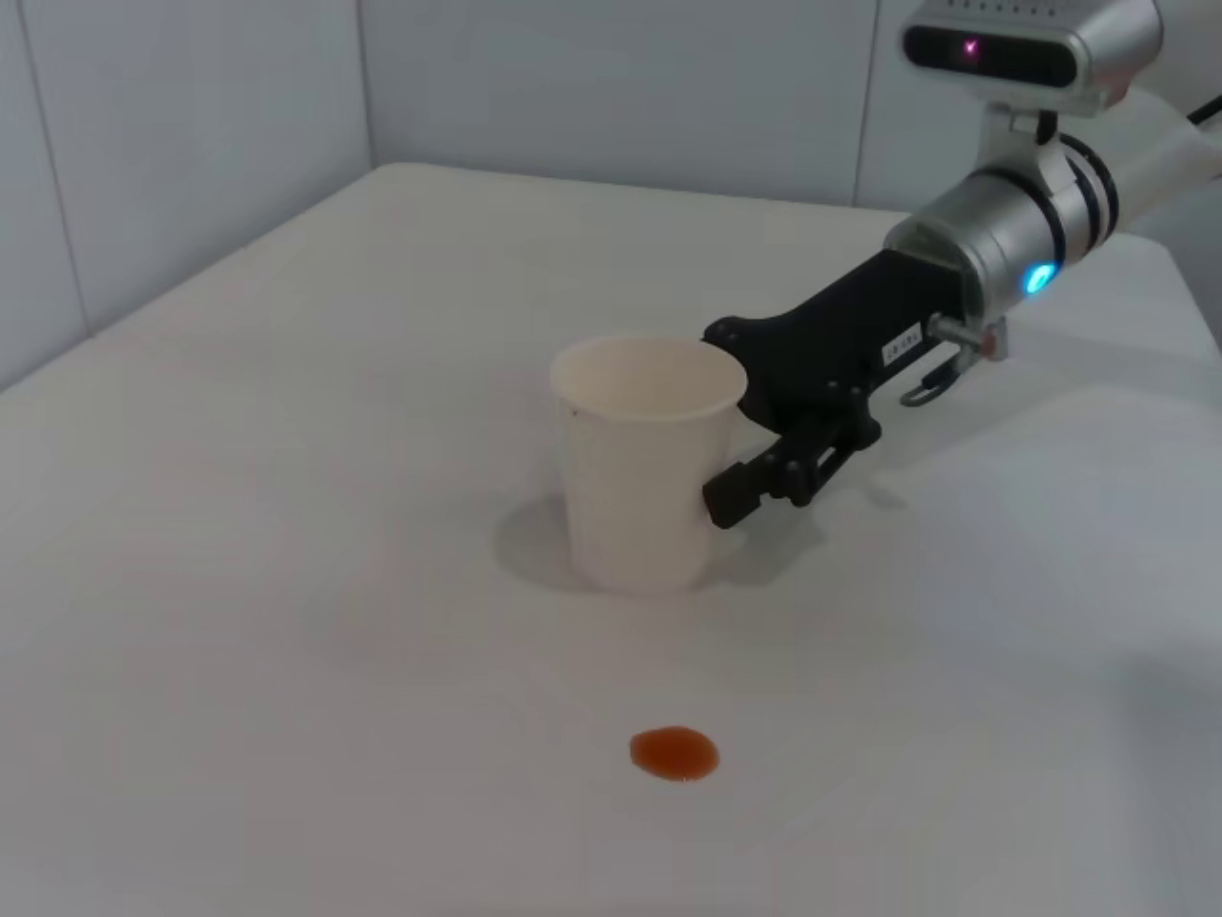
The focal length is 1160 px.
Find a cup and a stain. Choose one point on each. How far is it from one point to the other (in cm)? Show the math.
Cup: at (648, 469), depth ≈ 40.9 cm
Stain: at (673, 755), depth ≈ 36.5 cm
Gap across the image ≈ 9.0 cm
Depth gap = 40.9 − 36.5 = 4.4 cm
Distance = √(gap across the image² + depth gap²) = √(9.0² + 4.4²) = 10.0 cm
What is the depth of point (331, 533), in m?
0.468
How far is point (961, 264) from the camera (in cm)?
45.3
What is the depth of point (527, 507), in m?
0.492
